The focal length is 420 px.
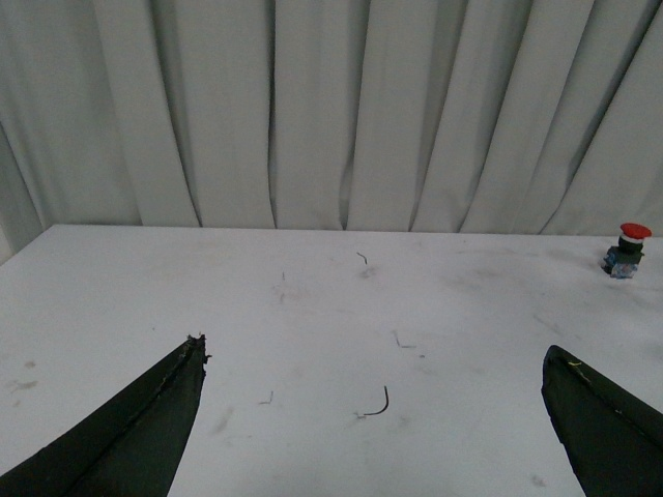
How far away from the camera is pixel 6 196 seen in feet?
1.958

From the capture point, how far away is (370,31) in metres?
0.514

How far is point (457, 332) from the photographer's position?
499mm

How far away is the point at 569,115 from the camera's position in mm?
582

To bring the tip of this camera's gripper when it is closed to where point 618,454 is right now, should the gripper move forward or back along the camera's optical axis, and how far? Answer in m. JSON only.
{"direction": "back", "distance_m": 0.025}

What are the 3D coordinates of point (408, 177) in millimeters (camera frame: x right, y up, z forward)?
(118, 118, 636)

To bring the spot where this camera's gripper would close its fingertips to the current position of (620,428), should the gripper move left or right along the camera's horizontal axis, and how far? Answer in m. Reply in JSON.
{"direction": "right", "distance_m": 0.045}

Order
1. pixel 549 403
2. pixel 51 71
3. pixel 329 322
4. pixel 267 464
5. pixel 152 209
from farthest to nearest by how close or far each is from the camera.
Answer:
pixel 152 209 → pixel 51 71 → pixel 329 322 → pixel 267 464 → pixel 549 403

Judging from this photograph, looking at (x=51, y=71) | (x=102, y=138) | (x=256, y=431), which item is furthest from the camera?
(x=102, y=138)

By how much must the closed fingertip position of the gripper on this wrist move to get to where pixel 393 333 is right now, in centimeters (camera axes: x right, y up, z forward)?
(6.4, -7.3, 39.1)

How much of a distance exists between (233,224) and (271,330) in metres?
0.264

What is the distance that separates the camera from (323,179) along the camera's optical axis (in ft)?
2.098

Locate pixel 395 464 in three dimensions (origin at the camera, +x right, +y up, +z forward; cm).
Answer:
(5.4, -17.8, 34.8)

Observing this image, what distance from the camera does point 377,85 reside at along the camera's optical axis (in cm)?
54.7

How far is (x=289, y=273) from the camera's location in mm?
590

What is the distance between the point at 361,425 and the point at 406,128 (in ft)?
1.315

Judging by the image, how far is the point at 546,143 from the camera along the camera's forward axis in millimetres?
605

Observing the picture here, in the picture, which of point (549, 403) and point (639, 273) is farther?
point (639, 273)

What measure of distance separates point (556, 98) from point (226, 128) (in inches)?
17.93

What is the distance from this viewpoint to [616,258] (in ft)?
1.972

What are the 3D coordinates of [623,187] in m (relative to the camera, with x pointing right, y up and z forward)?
(0.466, 0.106, 0.654)

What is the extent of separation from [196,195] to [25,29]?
11.42 inches

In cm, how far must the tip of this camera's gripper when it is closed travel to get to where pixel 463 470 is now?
31.1

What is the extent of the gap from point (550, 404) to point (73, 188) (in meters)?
0.729

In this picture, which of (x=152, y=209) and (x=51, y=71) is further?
(x=152, y=209)

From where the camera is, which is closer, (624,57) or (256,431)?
(256,431)

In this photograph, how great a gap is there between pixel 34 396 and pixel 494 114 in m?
0.654
